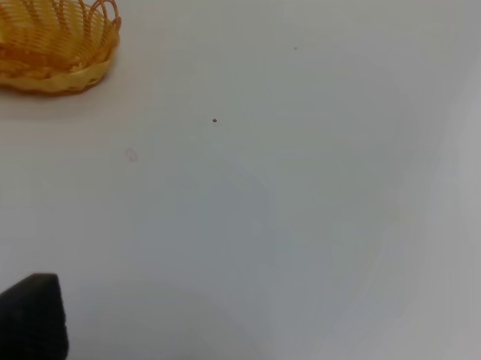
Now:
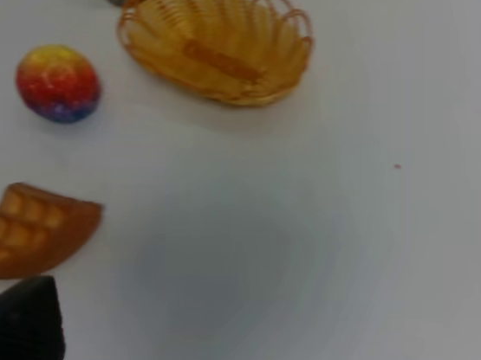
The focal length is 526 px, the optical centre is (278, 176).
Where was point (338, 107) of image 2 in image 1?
[156, 85]
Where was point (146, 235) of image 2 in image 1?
out of view
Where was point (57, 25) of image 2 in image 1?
out of view
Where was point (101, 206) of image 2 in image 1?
out of view
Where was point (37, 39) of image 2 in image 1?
out of view
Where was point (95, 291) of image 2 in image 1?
out of view
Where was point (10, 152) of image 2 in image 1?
out of view
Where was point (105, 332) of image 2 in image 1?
out of view
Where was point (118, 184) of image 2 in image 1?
out of view
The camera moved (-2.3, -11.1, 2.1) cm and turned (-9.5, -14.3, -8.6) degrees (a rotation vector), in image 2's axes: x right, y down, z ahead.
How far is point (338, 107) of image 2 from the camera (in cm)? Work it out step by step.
In image 1: (156, 85)
Lens distortion: small
Corrected for the turn = (156, 85) rotated by (9.5, 14.3, 8.6) degrees = (309, -13)
Disparity in y = -13 − 107 = -120 px
Pixels from centre = -13 − 176 = -189 px
Depth = (focal length × move down − pixels from centre × move ahead) ÷ disparity = (526 × (-11.1) − (-189) × 2.1) ÷ (-120) = (-5838.6 − (-396.9)) ÷ (-120) = -5441.7 ÷ (-120) = 45.3 cm
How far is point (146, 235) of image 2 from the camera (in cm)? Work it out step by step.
In image 1: out of view, so can't triangulate
Depth ≈ 42.4 cm
